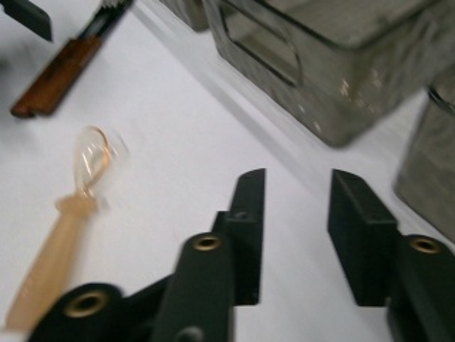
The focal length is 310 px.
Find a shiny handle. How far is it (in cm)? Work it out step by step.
Position in the image: (41, 288)
Edges: (37, 257), (69, 272)
Span in pixels = √((69 - 37)² + (272 - 257)²) = 35 px
Real span ≈ 1.9 cm
Depth = focal length × real span / span in pixels = 310 × 1.9 / 35 = 16.8 cm
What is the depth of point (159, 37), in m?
0.297
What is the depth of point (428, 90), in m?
0.121
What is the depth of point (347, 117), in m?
0.178
